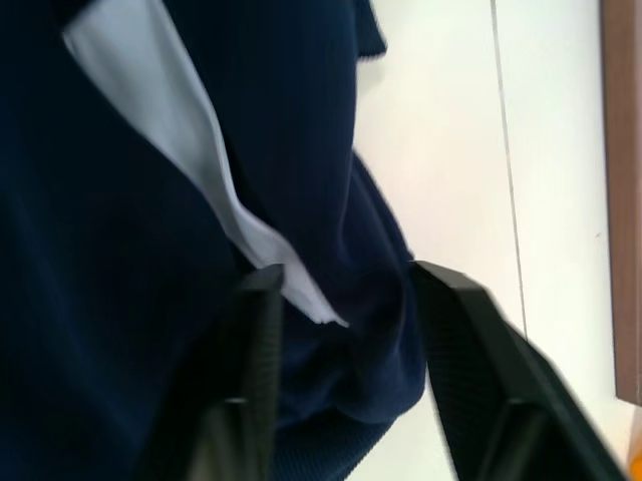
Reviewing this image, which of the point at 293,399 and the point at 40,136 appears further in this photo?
the point at 293,399

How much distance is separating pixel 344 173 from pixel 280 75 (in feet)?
0.08

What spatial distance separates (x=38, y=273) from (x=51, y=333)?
1.2cm

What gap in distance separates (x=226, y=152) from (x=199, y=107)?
1.0 centimetres

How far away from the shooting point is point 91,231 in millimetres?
78

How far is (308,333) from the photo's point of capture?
3.90 inches

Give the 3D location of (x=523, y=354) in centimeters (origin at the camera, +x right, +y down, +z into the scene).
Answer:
(3.1, 1.7, 5.9)

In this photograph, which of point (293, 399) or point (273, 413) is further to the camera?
point (293, 399)

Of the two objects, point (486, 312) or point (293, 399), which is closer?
point (486, 312)

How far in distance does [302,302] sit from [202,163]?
39 mm

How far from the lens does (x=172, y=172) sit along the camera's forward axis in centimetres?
8.2

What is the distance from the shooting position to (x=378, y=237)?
9.2 centimetres

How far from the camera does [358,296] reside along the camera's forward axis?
0.09 m

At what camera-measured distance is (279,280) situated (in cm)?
8.2

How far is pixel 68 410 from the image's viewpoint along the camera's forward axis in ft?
0.26

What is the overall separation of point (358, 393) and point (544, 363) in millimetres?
49

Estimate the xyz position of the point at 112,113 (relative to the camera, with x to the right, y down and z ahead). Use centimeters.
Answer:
(-4.0, -2.5, 7.7)

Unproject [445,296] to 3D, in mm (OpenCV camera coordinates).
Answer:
(24, 11, 74)

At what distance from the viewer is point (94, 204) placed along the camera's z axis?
7.8 cm

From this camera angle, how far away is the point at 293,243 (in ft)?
0.29
